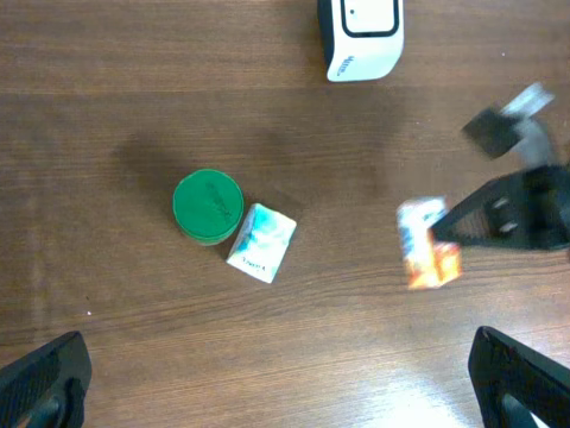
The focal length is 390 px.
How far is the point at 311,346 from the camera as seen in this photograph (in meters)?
0.443

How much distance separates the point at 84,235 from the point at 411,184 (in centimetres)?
39.5

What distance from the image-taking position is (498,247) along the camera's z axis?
33.2 cm

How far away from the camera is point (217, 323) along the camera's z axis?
42.5cm

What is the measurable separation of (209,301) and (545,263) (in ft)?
1.490

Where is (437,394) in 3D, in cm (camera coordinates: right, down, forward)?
(18.5, 21.9, 46.6)

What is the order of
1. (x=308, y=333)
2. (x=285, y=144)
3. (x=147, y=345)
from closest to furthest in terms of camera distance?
1. (x=147, y=345)
2. (x=308, y=333)
3. (x=285, y=144)

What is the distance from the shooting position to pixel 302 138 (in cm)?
48.1

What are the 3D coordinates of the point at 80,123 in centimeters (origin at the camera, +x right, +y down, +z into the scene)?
(-22.9, -10.2, 42.8)

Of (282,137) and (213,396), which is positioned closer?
(213,396)

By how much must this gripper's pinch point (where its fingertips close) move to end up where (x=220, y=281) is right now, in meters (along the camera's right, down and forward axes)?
(-0.071, 0.041, 0.338)

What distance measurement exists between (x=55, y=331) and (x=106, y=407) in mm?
94

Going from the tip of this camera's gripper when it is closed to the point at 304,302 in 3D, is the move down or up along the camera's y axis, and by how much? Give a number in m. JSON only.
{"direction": "down", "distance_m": 0.069}

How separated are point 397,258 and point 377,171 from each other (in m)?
0.113

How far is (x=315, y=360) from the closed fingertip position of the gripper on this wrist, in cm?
37.3

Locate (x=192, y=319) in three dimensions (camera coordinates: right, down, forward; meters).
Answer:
(-0.101, 0.115, 0.421)

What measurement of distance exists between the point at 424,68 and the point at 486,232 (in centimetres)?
29.8

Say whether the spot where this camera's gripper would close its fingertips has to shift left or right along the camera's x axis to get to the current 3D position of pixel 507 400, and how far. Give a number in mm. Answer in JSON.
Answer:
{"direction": "right", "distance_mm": 49}

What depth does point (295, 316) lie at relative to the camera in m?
0.445

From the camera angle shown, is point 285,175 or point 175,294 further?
point 285,175

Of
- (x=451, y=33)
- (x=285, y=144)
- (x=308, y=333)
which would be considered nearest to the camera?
(x=308, y=333)

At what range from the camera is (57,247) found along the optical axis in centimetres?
40.3

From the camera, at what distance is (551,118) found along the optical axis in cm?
57.1

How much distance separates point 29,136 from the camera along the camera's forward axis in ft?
1.360

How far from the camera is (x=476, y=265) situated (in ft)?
1.655

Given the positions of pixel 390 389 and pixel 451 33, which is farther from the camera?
pixel 451 33

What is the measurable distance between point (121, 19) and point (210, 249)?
11.61 inches
